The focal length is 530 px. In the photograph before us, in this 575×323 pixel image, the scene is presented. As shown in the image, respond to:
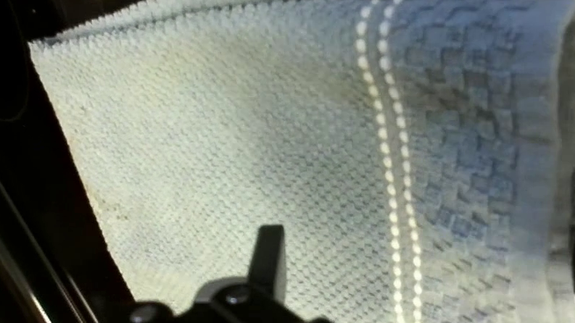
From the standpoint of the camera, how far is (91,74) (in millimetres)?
304

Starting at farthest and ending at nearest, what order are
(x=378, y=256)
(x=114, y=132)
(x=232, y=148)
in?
1. (x=114, y=132)
2. (x=232, y=148)
3. (x=378, y=256)

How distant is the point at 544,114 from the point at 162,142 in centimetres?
19.7

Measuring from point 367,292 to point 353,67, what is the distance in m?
0.103

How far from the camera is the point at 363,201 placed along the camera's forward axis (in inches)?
8.66

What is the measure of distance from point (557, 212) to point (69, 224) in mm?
406

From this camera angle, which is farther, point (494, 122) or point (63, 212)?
point (63, 212)

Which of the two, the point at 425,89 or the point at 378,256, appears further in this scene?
the point at 378,256

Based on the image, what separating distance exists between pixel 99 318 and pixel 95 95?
0.287 metres

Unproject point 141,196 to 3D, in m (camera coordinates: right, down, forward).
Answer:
(-0.084, 0.021, 0.317)

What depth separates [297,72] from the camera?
0.216 m

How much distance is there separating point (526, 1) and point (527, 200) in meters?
0.063

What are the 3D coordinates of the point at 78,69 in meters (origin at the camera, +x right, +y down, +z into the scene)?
(-0.114, -0.050, 0.309)

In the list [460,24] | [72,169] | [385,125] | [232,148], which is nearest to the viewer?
[460,24]

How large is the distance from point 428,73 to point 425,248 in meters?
0.072

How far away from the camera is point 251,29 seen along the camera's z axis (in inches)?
8.82

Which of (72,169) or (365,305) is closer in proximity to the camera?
(365,305)

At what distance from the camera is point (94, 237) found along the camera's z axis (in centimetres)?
45.2

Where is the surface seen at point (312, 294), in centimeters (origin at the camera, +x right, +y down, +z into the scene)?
(1.3, 6.6, 26.0)

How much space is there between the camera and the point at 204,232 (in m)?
0.293

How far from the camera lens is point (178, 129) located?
0.915 ft

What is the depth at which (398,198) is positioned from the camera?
20.8 centimetres

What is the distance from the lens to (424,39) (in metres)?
0.173
